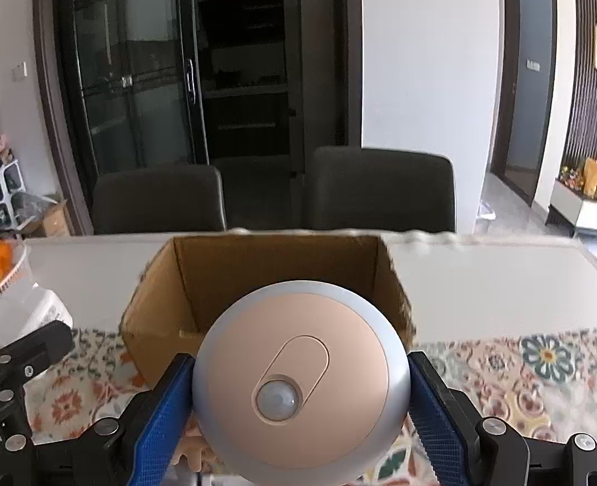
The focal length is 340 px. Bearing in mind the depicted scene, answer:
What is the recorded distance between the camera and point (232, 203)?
261.1 cm

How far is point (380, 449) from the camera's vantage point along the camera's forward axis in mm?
85

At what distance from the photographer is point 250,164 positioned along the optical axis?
11.204 feet

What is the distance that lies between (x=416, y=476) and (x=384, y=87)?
4.500 ft

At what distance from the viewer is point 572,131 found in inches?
75.81

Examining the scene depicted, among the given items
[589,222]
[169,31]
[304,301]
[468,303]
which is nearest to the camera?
[304,301]

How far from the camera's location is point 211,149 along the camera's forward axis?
3.433 meters

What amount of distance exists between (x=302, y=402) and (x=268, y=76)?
3.603 meters

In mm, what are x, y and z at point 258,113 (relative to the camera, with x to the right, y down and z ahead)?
(-397, -1303, 3251)

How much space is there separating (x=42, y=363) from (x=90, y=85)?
1841mm

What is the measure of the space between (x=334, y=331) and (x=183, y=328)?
1.091 feet

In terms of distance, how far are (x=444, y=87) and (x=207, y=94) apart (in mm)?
2601

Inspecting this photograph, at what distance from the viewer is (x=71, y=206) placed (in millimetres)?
1645

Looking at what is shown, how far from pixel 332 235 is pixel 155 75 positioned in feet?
4.902

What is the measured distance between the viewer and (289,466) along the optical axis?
0.258 ft

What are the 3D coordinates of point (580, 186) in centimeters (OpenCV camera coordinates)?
(211.1, -47.7, 190.9)

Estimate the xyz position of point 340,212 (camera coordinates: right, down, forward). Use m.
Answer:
(0.103, -0.076, 0.848)

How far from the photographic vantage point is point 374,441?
84 mm

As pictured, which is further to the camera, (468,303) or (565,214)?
(565,214)

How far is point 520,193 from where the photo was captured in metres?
2.854

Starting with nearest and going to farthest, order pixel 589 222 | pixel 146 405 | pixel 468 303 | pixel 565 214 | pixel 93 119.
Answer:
pixel 146 405, pixel 468 303, pixel 93 119, pixel 589 222, pixel 565 214

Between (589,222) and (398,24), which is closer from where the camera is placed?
(398,24)
